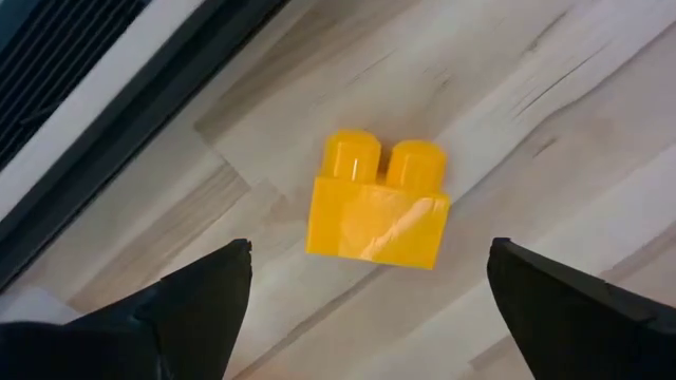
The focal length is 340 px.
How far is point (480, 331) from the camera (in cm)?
21.6
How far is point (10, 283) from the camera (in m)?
0.198
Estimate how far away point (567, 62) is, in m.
0.171
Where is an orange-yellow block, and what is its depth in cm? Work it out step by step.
Pixel: (378, 214)
Edge pixels: (314, 188), (448, 208)
Size in pixels = sqrt((448 - 314)**2 + (208 - 188)**2) = 135 px
Actual size ~ 6.3 cm
Depth = focal length * actual size / size in pixels = 340 * 6.3 / 135 = 15.9 cm
